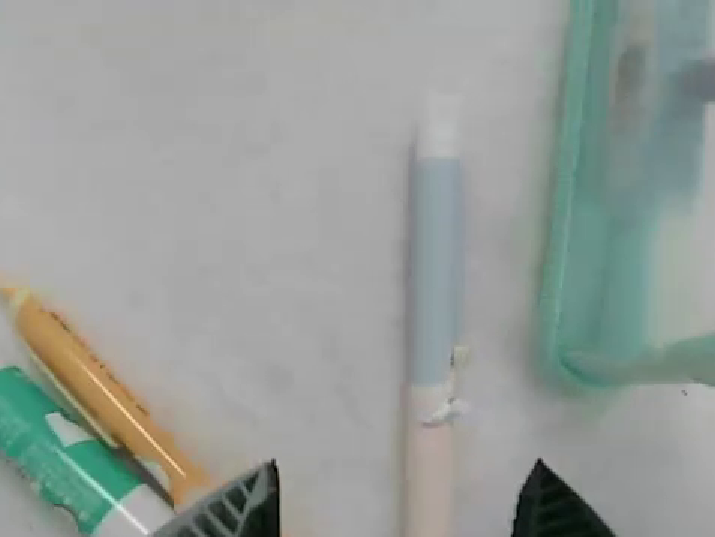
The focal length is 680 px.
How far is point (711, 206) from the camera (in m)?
0.179
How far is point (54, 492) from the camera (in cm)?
17.2
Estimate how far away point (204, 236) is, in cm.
19.6
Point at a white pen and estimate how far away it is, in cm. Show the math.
Pixel: (435, 176)
Edge pixels: (408, 380), (453, 381)
Span in pixels = √((453 − 408)² + (381 − 380)²) = 45 px
Actual span ≈ 1.2 cm
Distance = focal length × actual span / span in pixels = 680 × 1.2 / 45 = 18.1 cm
